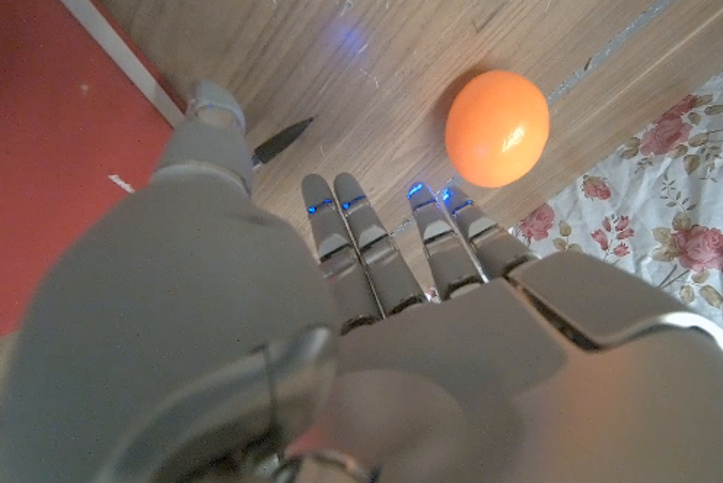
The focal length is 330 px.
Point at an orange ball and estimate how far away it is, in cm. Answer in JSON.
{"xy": [497, 130], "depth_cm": 21.5}
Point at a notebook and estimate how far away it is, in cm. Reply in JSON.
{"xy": [34, 148], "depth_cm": 11.8}
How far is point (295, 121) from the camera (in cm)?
20.5
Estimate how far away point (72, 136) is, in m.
0.121
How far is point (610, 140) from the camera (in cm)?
47.0
